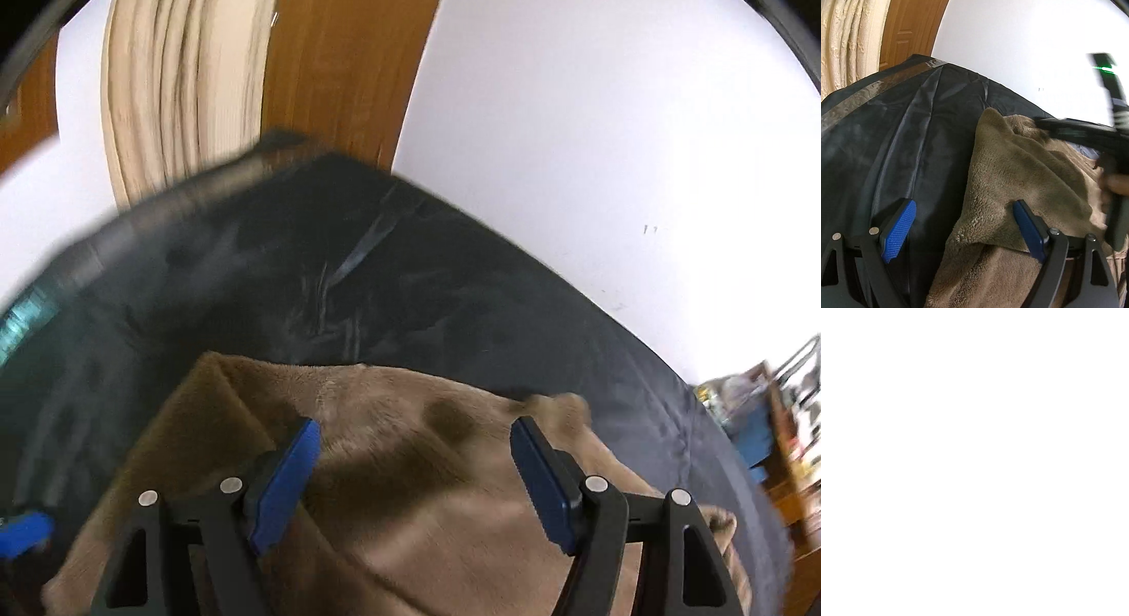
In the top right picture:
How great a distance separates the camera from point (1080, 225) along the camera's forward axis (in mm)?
118

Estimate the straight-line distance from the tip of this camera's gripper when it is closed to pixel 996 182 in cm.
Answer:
3.4

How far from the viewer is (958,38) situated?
115.5 centimetres

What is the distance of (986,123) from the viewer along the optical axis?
17.9 cm

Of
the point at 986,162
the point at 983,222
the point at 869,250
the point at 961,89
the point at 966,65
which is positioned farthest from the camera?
the point at 966,65

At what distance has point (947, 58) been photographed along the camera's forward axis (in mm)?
1344

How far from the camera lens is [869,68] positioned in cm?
51.5

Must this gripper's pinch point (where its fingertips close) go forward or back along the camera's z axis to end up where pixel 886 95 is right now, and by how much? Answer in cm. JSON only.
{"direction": "forward", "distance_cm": 6.8}

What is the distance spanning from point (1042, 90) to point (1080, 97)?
1.438ft

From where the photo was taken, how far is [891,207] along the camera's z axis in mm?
103

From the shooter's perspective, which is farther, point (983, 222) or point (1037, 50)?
point (1037, 50)

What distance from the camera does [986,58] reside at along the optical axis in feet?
4.072

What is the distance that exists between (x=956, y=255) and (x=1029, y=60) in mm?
1515

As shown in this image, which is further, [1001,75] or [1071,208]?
[1001,75]

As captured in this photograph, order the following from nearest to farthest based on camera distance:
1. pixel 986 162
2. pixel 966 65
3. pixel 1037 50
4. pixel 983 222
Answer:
pixel 983 222, pixel 986 162, pixel 1037 50, pixel 966 65

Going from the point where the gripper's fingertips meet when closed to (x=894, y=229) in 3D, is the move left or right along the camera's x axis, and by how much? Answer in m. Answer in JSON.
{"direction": "left", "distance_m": 0.037}

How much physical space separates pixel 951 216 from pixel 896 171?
0.069 meters

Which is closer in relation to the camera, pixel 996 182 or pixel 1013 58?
pixel 996 182

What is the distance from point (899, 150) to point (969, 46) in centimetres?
152.1

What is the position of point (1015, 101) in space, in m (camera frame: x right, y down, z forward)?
(0.109, -0.138, 0.354)

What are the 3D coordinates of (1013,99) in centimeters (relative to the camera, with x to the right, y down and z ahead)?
(10.1, -14.2, 35.5)

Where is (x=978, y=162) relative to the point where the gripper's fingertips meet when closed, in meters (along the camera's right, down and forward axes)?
(0.014, -0.033, 0.009)

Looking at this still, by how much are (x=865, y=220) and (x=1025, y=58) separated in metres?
1.534

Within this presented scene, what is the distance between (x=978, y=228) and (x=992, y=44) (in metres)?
1.529

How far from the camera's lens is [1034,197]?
130mm

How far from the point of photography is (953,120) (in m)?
0.210

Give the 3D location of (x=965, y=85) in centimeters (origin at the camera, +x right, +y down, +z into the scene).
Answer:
(-2.0, -15.6, 30.7)
